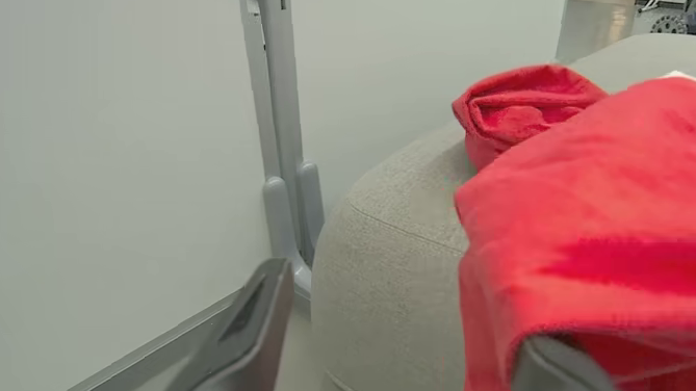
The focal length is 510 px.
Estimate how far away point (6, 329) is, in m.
0.51
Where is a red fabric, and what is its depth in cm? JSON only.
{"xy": [523, 100], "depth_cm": 42.6}
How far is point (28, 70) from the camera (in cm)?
44.7
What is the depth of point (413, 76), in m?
0.89
